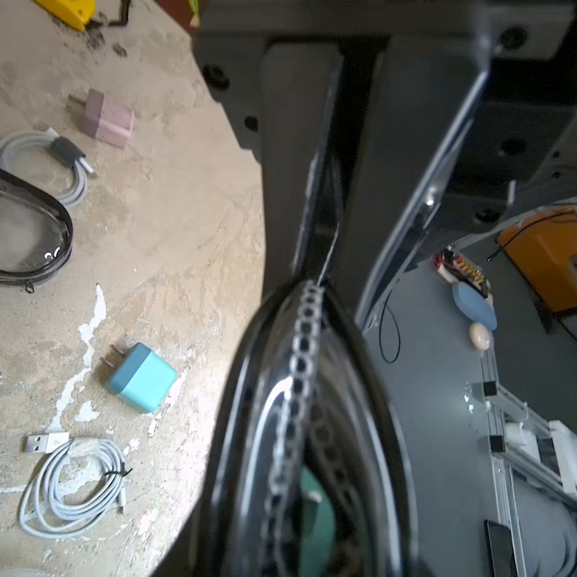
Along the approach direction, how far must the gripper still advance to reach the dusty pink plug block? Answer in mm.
Approximately 319 mm.
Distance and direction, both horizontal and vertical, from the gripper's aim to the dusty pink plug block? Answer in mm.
That's 193 mm left and 78 mm up.
